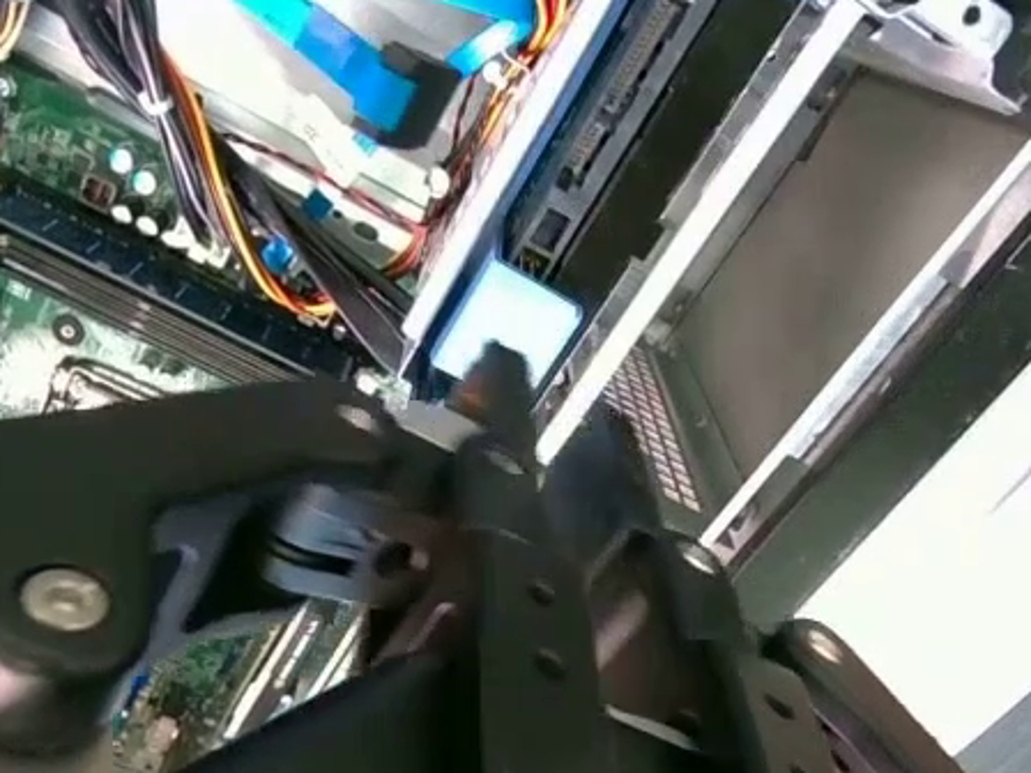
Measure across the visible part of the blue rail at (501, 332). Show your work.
True size: about 2.3 cm
Edge pixels: (458, 307), (553, 364)
Size in pixels = sqrt((553 - 458)^2 + (364 - 307)^2) = 111 px
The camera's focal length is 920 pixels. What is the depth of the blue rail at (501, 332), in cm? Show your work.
Distance = focal length * true size / size in pixels = 920 * 2.3 / 111 = 19.1 cm
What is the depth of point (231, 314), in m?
0.31
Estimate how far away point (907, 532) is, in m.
0.40
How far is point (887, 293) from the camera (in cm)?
21.8
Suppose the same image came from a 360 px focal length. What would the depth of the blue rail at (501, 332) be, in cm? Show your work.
Distance = focal length * true size / size in pixels = 360 * 2.3 / 111 = 7.5 cm
